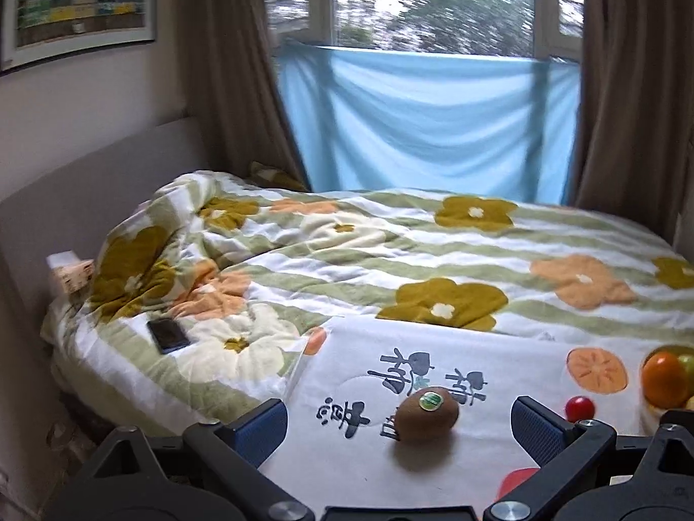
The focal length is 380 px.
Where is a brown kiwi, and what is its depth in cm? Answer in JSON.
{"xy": [427, 415], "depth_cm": 33.4}
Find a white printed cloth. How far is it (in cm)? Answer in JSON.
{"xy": [497, 366], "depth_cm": 43.0}
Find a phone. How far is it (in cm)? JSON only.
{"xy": [169, 334], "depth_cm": 76.6}
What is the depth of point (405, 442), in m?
0.348
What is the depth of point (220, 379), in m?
0.651
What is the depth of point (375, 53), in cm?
133.3
